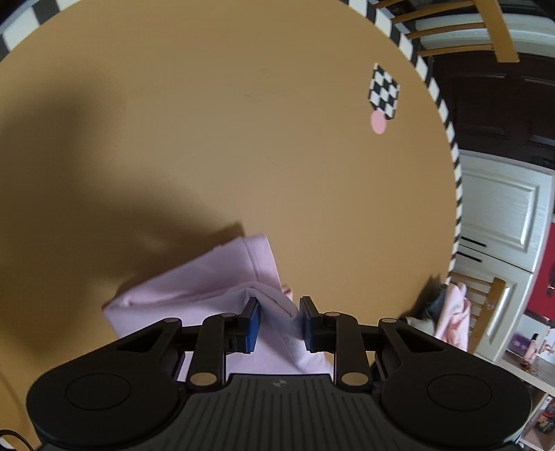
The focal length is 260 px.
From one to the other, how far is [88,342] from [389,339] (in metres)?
0.198

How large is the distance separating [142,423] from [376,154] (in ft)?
0.913

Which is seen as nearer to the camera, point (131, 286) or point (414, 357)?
point (414, 357)

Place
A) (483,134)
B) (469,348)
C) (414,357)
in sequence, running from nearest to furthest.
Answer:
(414,357) < (469,348) < (483,134)

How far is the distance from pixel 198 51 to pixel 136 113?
57 mm

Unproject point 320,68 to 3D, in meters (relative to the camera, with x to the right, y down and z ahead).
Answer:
(0.034, -0.145, 0.183)

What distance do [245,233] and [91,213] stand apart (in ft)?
0.371

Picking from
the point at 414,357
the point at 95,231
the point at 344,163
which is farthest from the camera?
the point at 344,163

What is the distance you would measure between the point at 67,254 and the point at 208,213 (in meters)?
0.104

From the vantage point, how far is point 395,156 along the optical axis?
0.882 ft

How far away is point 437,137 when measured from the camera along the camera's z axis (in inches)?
12.37

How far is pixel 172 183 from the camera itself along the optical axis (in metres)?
0.155

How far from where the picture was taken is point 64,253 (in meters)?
0.124

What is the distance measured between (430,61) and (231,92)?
205.1cm

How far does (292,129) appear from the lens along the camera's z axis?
7.46 inches

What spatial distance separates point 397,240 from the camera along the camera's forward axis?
12.58 inches

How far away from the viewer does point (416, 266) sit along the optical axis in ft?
1.242

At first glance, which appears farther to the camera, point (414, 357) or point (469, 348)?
point (469, 348)

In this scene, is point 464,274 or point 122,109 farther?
point 464,274

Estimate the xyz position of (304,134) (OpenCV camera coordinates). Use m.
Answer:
(0.020, -0.085, 0.196)

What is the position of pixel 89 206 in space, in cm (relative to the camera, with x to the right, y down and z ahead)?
(-11.7, -2.1, 12.7)

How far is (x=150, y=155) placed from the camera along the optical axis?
0.140 meters

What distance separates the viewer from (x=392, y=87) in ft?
0.773
